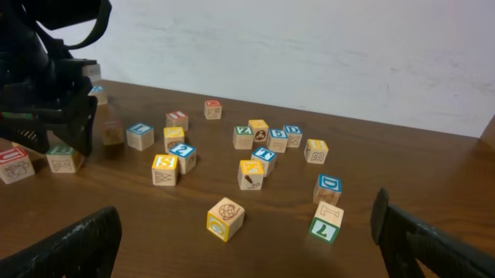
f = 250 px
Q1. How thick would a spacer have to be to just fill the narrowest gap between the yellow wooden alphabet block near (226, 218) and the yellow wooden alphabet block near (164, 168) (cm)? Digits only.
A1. 8.0

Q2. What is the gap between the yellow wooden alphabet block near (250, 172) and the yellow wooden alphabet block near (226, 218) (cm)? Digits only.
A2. 5.7

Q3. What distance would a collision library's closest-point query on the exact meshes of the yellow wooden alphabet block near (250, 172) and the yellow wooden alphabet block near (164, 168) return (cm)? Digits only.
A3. 8.2

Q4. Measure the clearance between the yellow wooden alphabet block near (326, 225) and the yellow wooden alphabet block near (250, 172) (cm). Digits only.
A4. 8.0

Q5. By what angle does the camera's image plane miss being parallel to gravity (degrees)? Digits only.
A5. 31

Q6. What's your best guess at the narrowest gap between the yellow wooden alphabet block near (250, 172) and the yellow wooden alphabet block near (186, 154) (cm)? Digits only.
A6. 6.7

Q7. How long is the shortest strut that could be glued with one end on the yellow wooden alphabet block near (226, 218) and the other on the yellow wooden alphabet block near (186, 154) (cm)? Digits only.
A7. 9.3

